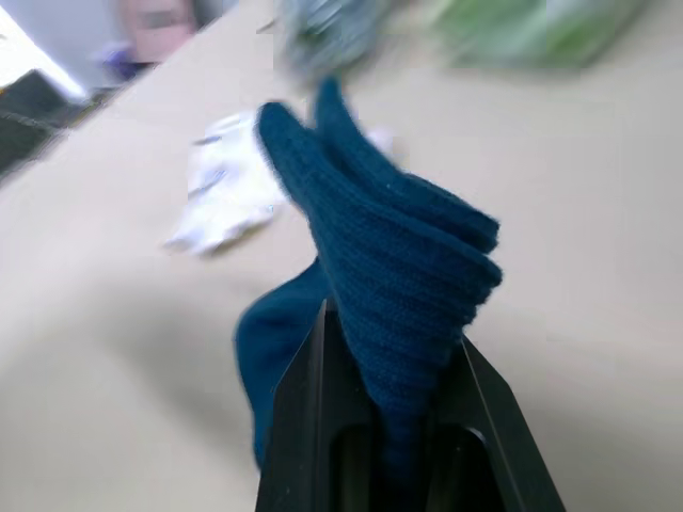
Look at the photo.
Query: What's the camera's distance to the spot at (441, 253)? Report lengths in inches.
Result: That's 2.2 in.
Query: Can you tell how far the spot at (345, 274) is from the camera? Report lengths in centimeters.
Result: It's about 6.2 cm away.
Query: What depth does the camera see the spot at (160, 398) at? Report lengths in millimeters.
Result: Approximately 275 mm.
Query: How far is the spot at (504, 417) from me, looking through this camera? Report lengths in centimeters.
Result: Roughly 6.0 cm from the viewpoint.
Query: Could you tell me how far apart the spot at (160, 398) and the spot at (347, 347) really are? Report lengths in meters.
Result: I get 0.251 m.
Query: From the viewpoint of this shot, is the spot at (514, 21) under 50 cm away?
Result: yes
